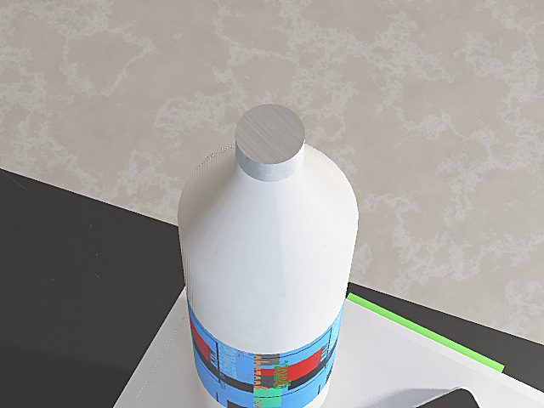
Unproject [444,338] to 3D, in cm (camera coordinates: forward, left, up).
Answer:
(90.1, -12.7, -10.0)

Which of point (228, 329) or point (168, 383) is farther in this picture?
point (168, 383)

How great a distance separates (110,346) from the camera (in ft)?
3.829

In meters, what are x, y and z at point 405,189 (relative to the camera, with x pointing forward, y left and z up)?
(2.011, -0.219, 0.025)

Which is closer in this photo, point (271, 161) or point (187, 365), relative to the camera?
point (271, 161)

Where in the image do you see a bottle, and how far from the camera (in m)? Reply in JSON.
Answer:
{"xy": [266, 264], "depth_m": 0.561}

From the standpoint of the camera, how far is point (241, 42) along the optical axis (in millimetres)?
2137

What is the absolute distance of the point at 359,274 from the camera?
194.1cm

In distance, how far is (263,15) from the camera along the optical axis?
2.163m

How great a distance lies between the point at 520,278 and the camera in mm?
1942

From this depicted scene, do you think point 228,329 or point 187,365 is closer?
point 228,329

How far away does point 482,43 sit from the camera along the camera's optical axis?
7.031 ft

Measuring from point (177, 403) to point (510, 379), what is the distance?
8.74 inches

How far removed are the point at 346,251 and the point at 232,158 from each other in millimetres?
76

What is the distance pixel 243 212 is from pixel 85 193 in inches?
58.29

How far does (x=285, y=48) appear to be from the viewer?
2.133 metres

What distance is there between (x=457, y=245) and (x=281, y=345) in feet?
4.483

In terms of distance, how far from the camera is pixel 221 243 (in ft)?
1.848
